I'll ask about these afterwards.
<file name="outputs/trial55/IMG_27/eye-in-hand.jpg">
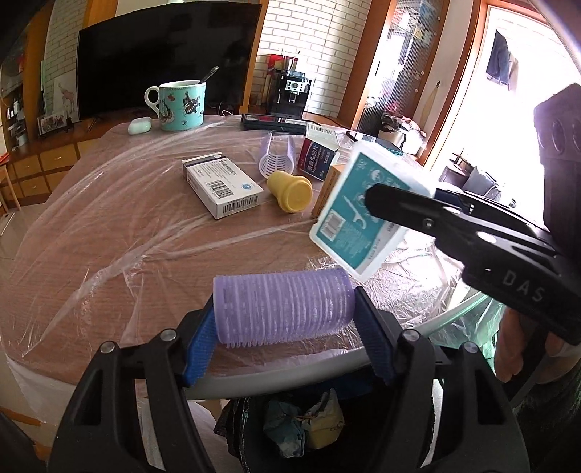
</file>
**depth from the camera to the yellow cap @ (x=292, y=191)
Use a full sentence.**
The camera is separated from the yellow cap @ (x=292, y=191) by 19.5 cm.

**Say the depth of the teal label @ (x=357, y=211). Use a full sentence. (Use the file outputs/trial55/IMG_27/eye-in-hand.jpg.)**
From the lens, the teal label @ (x=357, y=211) is about 12.6 cm away.

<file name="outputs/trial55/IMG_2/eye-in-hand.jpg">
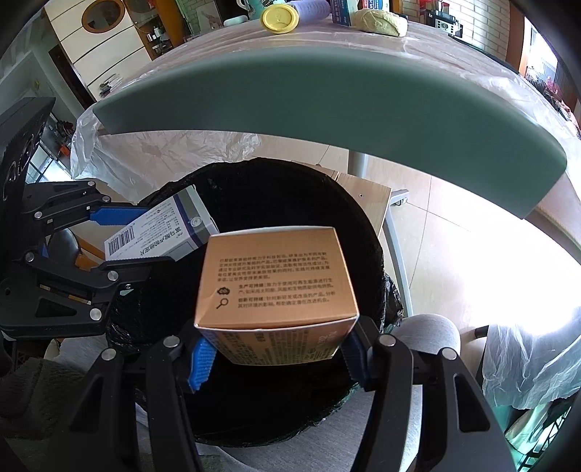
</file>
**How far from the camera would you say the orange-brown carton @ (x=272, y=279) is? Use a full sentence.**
From the lens, the orange-brown carton @ (x=272, y=279) is about 8.0 cm away.

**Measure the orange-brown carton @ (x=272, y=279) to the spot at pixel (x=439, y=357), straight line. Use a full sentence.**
The vector from the orange-brown carton @ (x=272, y=279) to the spot at pixel (x=439, y=357) has a length of 7.1 cm.

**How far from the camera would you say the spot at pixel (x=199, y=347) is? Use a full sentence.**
From the lens, the spot at pixel (x=199, y=347) is about 7.4 cm away.

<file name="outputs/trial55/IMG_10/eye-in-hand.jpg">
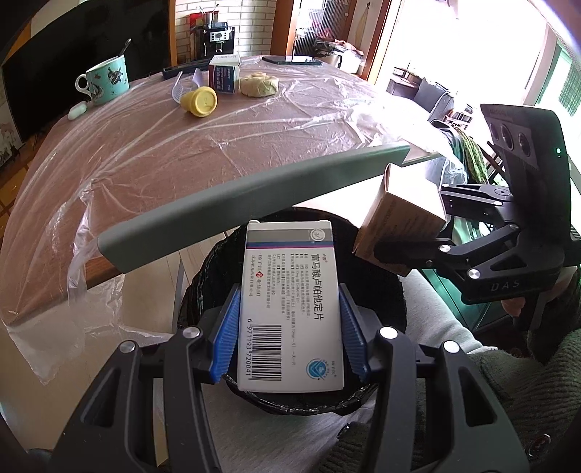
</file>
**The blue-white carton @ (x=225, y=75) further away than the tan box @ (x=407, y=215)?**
Yep.

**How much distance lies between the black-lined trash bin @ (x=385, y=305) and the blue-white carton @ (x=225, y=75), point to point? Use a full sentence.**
Taking depth into account, the black-lined trash bin @ (x=385, y=305) and the blue-white carton @ (x=225, y=75) are 37.2 cm apart.

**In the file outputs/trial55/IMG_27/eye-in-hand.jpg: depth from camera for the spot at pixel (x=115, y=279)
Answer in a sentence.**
The distance from the camera to the spot at pixel (x=115, y=279) comes out to 12.2 cm.

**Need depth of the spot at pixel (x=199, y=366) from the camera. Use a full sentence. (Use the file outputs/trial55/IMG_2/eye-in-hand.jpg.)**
The spot at pixel (x=199, y=366) has a depth from the camera of 7.0 cm.

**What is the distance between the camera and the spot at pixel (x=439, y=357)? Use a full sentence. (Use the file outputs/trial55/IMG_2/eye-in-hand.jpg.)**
The spot at pixel (x=439, y=357) appears at a camera distance of 5.9 cm.

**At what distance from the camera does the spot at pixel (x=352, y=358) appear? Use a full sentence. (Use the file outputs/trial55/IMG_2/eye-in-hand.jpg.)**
The spot at pixel (x=352, y=358) has a depth from the camera of 7.6 cm.

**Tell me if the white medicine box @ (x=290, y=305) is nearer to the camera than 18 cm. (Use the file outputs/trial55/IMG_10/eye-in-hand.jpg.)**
Yep.

